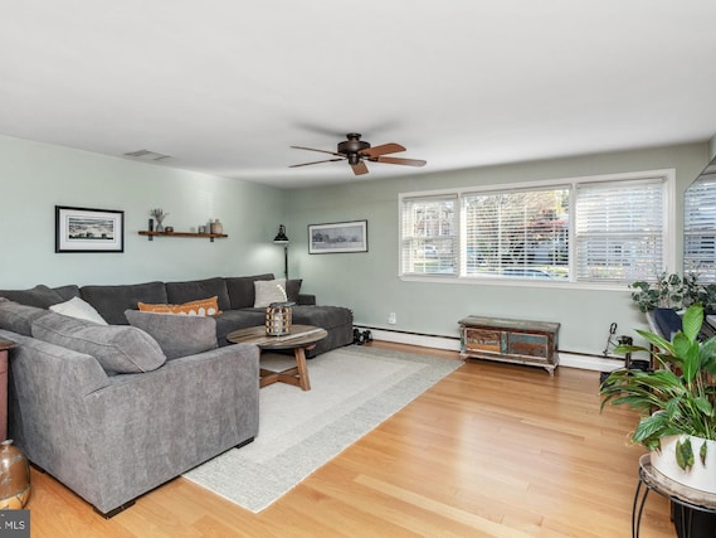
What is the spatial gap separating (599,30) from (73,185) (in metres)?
4.39

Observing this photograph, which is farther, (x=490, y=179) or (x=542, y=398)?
(x=490, y=179)

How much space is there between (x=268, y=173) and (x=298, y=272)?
191cm

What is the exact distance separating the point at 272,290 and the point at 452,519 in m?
3.97

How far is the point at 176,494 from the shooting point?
207cm

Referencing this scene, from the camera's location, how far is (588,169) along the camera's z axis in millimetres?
4375

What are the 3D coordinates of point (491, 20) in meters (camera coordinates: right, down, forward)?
(0.58, -1.09, 1.83)

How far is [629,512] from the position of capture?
2.00 metres

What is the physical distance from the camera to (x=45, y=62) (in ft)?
7.02

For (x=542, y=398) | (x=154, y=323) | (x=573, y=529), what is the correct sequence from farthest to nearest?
(x=542, y=398)
(x=154, y=323)
(x=573, y=529)

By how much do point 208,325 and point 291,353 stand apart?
2.66 meters

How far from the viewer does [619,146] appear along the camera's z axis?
4.02 m

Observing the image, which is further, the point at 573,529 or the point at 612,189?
the point at 612,189

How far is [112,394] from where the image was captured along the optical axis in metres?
1.86

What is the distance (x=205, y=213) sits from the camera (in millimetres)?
5267

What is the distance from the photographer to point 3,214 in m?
3.48

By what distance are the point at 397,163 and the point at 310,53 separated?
1526 mm

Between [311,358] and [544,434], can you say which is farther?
[311,358]

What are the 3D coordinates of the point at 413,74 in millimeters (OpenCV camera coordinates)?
(316, -1116, 2388)

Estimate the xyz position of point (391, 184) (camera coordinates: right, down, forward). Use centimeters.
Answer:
(46, -115, 564)

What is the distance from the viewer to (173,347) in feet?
7.54

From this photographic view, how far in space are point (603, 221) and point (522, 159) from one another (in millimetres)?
1043

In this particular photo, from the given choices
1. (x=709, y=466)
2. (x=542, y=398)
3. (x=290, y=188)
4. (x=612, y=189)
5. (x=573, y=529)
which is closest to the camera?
(x=709, y=466)
